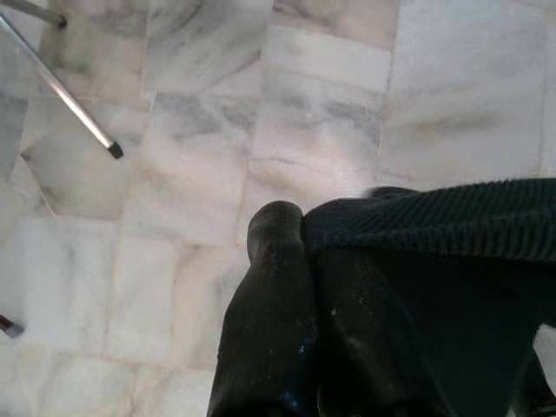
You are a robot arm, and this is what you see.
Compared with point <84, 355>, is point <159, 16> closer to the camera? No
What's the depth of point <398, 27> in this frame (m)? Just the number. 0.803
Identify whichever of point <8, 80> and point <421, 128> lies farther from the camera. point <8, 80>
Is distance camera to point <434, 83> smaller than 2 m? Yes
